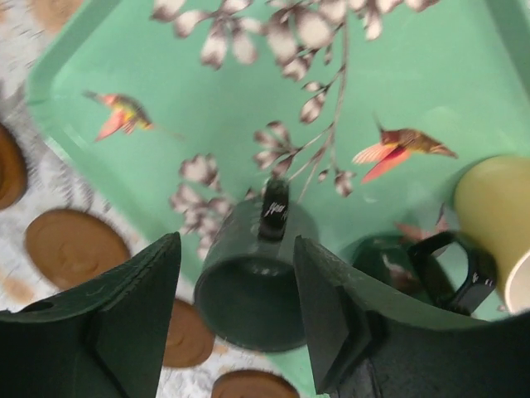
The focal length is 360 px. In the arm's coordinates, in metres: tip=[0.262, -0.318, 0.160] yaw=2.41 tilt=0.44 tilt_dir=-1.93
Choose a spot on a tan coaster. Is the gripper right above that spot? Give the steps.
Tan coaster: at (75, 248)
Going straight down, the gripper lands at: (270, 146)
Gap right in the image ~ -0.187 m
Gap up in the image ~ -0.113 m
Image right, in the arm's axes = (cos(yaw), sin(yaw)) = (cos(2.41), sin(2.41)) = (-0.744, 0.668)
Image up, in the arm's axes = (-sin(yaw), cos(yaw)) = (-0.668, -0.744)
Move = gap right * image right + gap up * image up = -0.187 * (-0.744, 0.668) + (-0.113) * (-0.668, -0.744) = (0.215, -0.041) m
Goal = tip + move = (0.262, -0.318) + (0.215, -0.041) = (0.477, -0.359) m
Length of the move = sqrt(0.215**2 + (-0.041)**2) = 0.219 m
Lined up (within 0.02 m)? 0.219 >= 0.02, so no
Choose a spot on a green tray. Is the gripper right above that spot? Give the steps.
Green tray: at (450, 78)
Going straight down, the gripper lands at: (270, 146)
Gap right in the image ~ 0.118 m
Gap up in the image ~ 0.052 m
Image right, in the arm's axes = (cos(yaw), sin(yaw)) = (cos(2.41), sin(2.41)) = (-0.744, 0.668)
Image up, in the arm's axes = (-sin(yaw), cos(yaw)) = (-0.668, -0.744)
Move = gap right * image right + gap up * image up = 0.118 * (-0.744, 0.668) + 0.052 * (-0.668, -0.744) = (-0.123, 0.040) m
Goal = tip + move = (0.262, -0.318) + (-0.123, 0.040) = (0.139, -0.278) m
Length of the move = sqrt((-0.123)**2 + 0.040**2) = 0.129 m
Lined up (within 0.02 m)? 0.129 >= 0.02, so no
